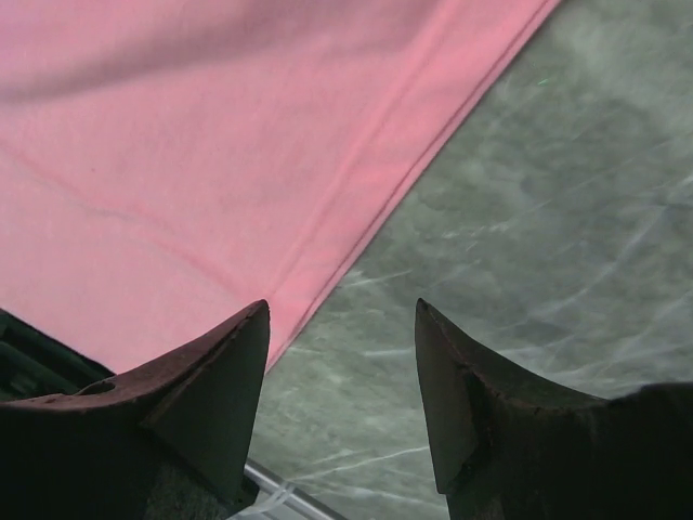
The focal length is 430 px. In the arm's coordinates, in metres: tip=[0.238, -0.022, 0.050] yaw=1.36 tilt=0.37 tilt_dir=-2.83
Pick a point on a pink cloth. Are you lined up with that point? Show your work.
Pink cloth: at (208, 154)
Where the gripper would land: (361, 250)
Offset right in the picture ≈ -0.063 m
Offset up in the picture ≈ 0.039 m
Picture right, in the arm's axes = (cos(yaw), sin(yaw)) = (cos(1.36), sin(1.36)) = (0.209, 0.978)
Picture up, in the arm's axes = (-sin(yaw), cos(yaw)) = (-0.978, 0.209)
Move = offset right × picture right + offset up × picture up = -0.063 × (0.209, 0.978) + 0.039 × (-0.978, 0.209) = (-0.051, -0.053) m
Goal = tip + move = (0.238, -0.022) + (-0.051, -0.053) = (0.187, -0.075) m
Distance to move = √((-0.051)² + (-0.053)²) = 0.074 m
Lined up (within 0.02 m)? 0.074 ≥ 0.02, so no
